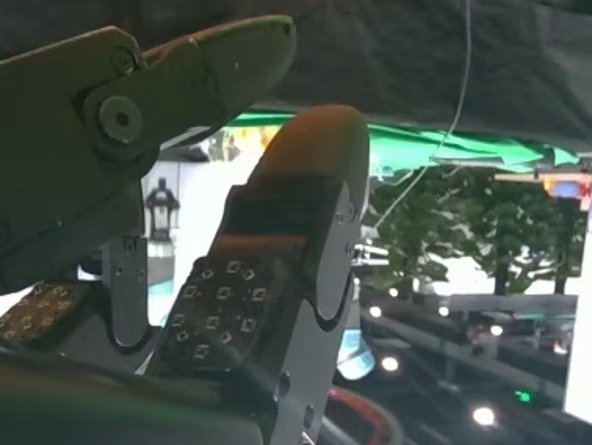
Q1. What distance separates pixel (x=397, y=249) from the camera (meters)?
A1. 4.016 m

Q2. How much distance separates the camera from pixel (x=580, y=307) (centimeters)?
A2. 249.4 cm

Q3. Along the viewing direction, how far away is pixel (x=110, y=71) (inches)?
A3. 3.2 in

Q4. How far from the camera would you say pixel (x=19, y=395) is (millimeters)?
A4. 50 mm

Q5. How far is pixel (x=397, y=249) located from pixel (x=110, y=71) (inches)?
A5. 157.4 in

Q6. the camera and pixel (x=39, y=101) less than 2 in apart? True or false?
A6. false

